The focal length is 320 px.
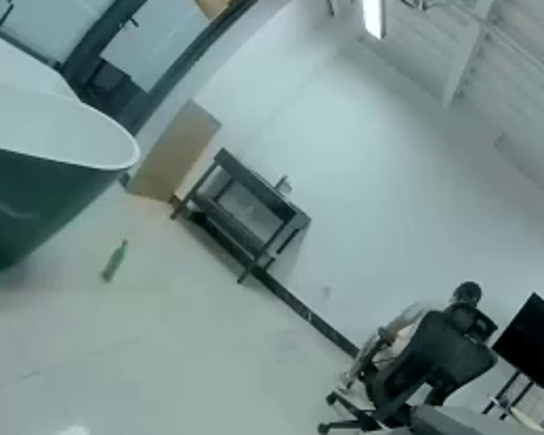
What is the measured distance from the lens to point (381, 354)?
5.784ft

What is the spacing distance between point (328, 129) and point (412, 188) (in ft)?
3.512

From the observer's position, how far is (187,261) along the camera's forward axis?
270.6 cm

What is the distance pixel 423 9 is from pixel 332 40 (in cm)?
150.3

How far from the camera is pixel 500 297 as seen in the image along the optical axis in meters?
2.466

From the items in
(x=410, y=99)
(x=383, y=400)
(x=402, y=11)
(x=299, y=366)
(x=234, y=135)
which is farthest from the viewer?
(x=234, y=135)

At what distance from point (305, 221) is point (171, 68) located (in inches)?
73.28

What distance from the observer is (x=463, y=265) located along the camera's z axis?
2.650 meters

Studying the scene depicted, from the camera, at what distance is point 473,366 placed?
1307mm

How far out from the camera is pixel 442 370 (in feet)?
4.517

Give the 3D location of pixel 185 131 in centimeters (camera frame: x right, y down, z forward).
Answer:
(-81.3, -78.6, 314.2)

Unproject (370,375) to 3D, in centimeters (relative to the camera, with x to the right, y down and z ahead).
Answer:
(50.6, 90.2, 162.5)

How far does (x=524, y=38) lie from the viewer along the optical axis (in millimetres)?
1610

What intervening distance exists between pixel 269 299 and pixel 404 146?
202.6 cm

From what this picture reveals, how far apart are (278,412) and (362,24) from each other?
12.014ft

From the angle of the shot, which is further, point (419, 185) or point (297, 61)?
point (297, 61)

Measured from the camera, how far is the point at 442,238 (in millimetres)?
2760

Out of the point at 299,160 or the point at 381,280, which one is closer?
the point at 381,280

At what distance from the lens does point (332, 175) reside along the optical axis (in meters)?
3.232

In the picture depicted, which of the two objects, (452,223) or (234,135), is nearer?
(452,223)

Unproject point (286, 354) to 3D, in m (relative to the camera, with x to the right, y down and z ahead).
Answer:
(0.061, 0.999, 2.293)

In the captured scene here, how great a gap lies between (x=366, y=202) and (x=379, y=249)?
1.577ft

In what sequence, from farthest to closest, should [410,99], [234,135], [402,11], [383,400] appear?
1. [234,135]
2. [410,99]
3. [402,11]
4. [383,400]
